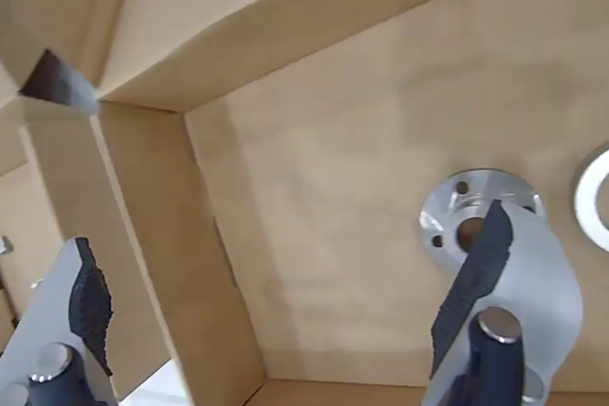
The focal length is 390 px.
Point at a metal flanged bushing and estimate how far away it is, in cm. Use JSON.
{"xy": [452, 214], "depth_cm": 19.4}
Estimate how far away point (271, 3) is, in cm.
15.7
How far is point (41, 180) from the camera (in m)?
0.26
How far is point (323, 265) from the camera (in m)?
0.24
